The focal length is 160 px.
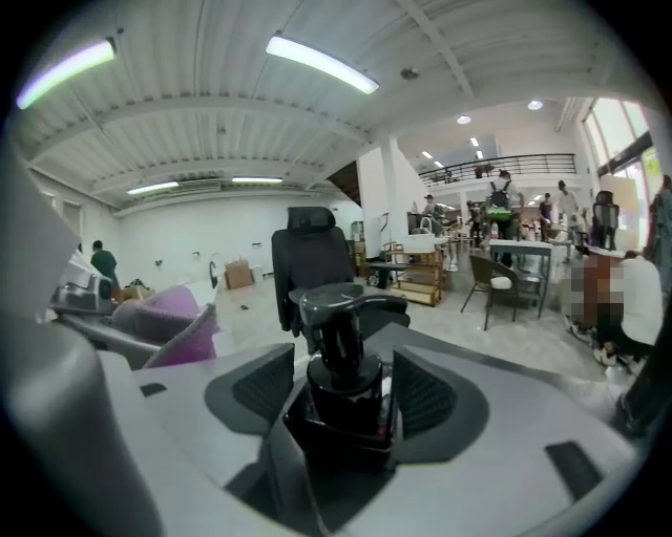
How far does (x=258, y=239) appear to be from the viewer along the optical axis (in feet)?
14.838

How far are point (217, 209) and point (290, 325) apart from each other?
15.348 feet

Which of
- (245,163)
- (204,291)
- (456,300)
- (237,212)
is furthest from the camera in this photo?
(237,212)

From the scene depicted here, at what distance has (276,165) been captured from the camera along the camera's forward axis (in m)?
3.162

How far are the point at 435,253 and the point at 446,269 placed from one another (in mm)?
645

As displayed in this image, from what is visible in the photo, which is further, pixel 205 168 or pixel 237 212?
pixel 237 212

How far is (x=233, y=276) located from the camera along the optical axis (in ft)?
12.251

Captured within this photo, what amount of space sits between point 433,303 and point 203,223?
549.6 cm

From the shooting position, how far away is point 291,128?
6.999 ft

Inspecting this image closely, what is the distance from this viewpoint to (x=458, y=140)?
3250 millimetres

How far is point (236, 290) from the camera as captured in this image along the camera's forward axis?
3.675 metres

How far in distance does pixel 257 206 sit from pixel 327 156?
255.4cm

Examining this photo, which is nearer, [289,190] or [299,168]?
[299,168]

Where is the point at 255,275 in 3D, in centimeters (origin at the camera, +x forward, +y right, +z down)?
(417.7, -237.2, 17.4)

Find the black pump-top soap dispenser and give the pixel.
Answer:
(342, 346)

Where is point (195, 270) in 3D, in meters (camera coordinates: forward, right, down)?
(3.533, -4.009, 0.025)

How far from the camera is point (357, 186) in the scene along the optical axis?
13.785 feet

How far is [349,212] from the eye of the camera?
6.093 metres
